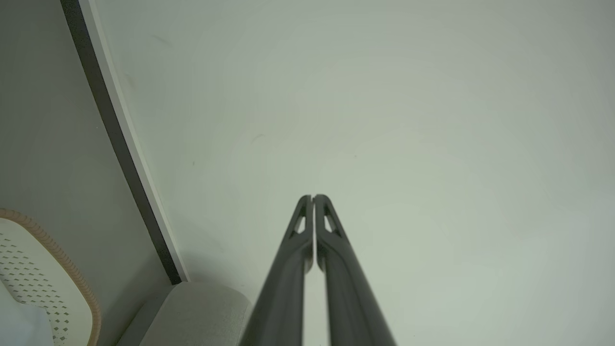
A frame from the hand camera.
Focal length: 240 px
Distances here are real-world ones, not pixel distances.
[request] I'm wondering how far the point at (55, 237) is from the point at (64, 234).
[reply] 0.8 inches
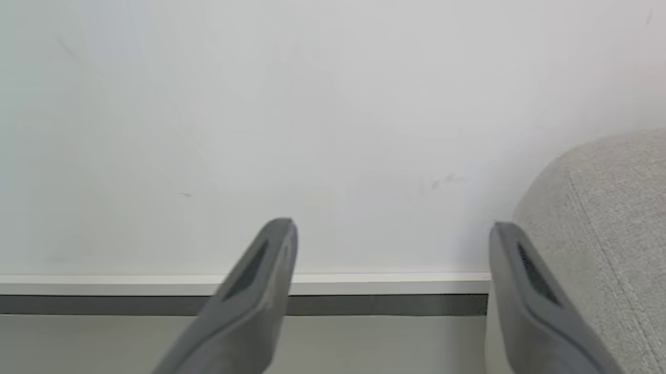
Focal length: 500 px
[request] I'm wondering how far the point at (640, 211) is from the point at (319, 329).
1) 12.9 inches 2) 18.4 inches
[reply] 2) 18.4 inches
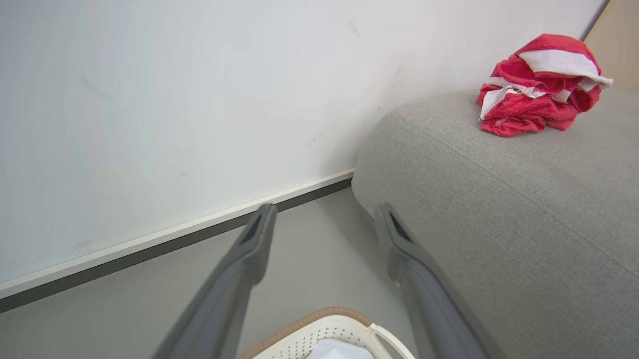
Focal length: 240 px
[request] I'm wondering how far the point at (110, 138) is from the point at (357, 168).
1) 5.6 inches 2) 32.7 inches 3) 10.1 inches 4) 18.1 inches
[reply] 4) 18.1 inches
